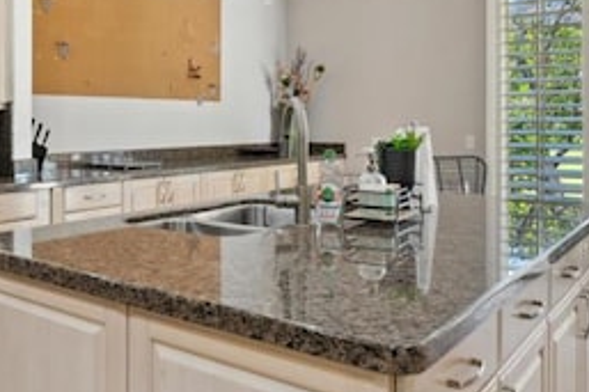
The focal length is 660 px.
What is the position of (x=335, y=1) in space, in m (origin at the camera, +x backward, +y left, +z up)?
(-6.04, -0.34, 1.78)

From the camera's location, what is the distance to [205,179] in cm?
443

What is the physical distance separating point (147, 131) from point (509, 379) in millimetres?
3660

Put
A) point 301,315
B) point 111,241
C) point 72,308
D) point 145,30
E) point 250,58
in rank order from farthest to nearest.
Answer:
point 250,58 > point 145,30 > point 111,241 > point 72,308 > point 301,315

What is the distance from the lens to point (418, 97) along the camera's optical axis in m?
5.73

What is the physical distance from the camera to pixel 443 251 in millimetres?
1733

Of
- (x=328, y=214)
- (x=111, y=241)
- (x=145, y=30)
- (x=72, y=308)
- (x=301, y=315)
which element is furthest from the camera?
(x=145, y=30)

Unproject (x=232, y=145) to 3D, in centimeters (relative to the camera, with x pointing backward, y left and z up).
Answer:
(-575, 57, 45)

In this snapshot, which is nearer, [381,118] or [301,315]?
[301,315]

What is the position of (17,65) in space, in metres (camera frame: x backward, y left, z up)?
(-3.48, 1.58, 0.74)

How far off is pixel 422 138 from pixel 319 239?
80 cm

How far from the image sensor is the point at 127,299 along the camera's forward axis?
1263 mm

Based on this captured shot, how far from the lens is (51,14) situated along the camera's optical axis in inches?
153

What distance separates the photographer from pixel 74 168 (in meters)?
4.18

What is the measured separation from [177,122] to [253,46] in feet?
4.09

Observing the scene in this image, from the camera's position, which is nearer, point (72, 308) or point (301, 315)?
point (301, 315)

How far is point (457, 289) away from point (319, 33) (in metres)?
5.08

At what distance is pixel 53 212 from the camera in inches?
135

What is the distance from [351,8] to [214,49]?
1369 mm

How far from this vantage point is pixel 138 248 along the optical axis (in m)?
1.57

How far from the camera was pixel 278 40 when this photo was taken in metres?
6.24

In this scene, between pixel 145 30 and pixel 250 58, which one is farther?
pixel 250 58

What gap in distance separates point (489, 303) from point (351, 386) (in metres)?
0.37
